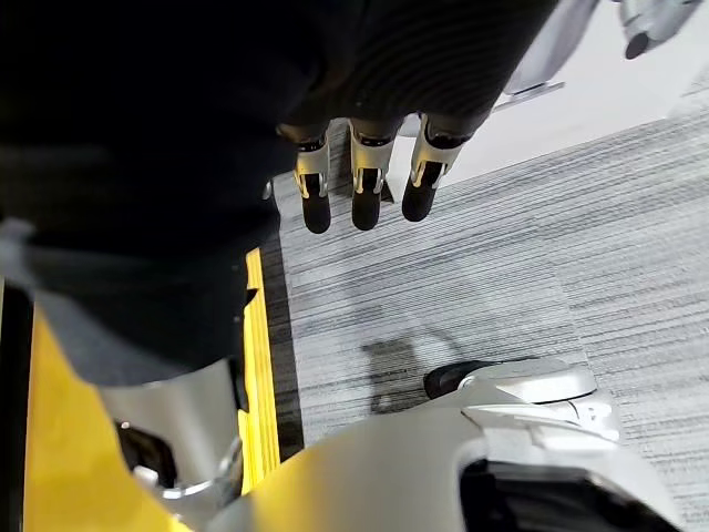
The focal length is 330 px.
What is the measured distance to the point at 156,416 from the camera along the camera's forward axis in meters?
0.071

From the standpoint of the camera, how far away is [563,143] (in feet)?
1.824

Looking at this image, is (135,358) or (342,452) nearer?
(135,358)

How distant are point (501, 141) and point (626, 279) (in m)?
0.284

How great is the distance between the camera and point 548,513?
0.286 ft

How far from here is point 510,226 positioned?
1.860 ft

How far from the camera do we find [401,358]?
0.593m

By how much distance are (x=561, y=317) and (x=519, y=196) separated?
21.1 cm

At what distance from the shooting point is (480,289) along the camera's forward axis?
56.5 centimetres

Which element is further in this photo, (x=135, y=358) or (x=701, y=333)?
(x=701, y=333)

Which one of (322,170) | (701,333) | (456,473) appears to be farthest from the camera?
(701,333)

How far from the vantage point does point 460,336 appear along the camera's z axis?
1.846ft

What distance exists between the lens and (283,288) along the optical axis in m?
0.715

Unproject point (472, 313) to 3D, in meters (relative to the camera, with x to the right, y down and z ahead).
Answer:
(0.217, 0.058, 0.563)

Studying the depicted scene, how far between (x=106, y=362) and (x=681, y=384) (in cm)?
66.6

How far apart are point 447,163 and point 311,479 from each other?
127 mm

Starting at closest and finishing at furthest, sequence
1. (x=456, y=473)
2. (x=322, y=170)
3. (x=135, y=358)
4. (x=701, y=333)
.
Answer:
(x=135, y=358) → (x=456, y=473) → (x=322, y=170) → (x=701, y=333)

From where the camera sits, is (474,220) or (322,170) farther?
(474,220)

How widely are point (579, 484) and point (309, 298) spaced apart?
61.7 centimetres

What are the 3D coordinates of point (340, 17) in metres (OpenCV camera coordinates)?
(-0.001, -0.041, 0.052)

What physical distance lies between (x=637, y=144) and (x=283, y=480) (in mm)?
695

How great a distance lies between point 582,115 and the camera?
0.497 meters

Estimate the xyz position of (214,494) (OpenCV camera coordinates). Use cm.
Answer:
(-3.5, 5.9, 9.0)
